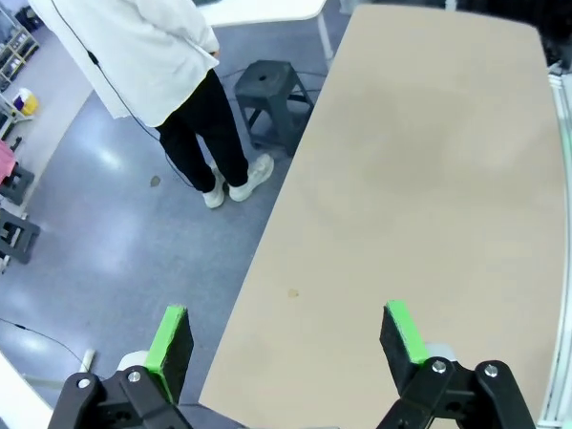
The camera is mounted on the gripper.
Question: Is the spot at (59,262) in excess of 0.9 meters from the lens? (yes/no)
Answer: Yes

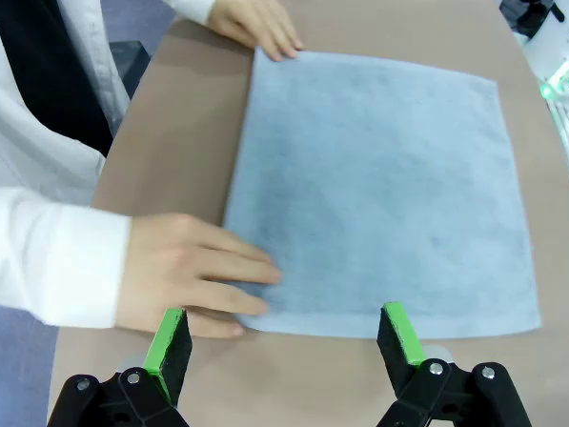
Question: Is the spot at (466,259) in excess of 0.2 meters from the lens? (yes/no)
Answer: Yes

